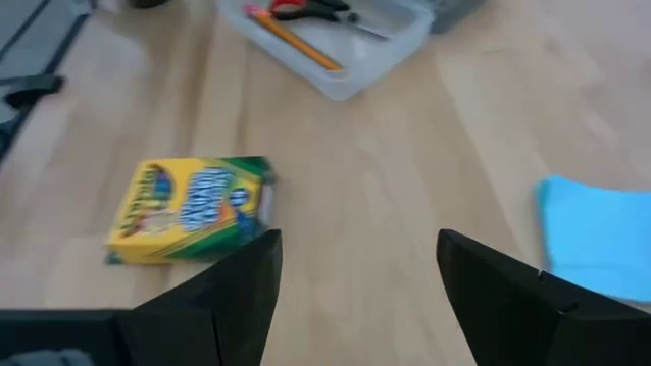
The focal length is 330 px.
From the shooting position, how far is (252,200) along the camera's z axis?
223 millimetres

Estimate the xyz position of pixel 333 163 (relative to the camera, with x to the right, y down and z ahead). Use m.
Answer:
(0.006, -0.016, 0.266)

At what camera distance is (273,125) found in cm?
29.5

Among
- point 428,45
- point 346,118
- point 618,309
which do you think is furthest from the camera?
point 428,45

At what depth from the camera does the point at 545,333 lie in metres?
0.060

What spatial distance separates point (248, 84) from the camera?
331 mm

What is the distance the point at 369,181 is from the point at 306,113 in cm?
9.4

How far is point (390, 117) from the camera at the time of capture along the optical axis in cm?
28.7

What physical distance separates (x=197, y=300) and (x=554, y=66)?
36.3 centimetres

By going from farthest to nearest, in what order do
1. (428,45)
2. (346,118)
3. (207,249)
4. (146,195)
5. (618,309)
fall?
(428,45)
(346,118)
(146,195)
(207,249)
(618,309)

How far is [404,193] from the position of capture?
0.244m

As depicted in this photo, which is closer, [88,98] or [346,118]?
[346,118]

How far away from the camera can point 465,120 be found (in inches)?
10.92

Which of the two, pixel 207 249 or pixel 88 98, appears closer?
pixel 207 249

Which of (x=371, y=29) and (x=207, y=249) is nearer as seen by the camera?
(x=207, y=249)

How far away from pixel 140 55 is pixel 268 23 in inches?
6.13

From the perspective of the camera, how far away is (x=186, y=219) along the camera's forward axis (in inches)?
8.59

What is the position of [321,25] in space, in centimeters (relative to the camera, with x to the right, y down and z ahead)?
(-0.4, -17.7, 37.1)

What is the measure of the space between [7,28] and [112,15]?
0.143m

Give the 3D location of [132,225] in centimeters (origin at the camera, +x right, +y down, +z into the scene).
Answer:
(-12.9, 2.8, 21.8)

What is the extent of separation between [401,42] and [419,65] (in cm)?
4.4

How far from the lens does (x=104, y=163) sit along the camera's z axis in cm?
29.0
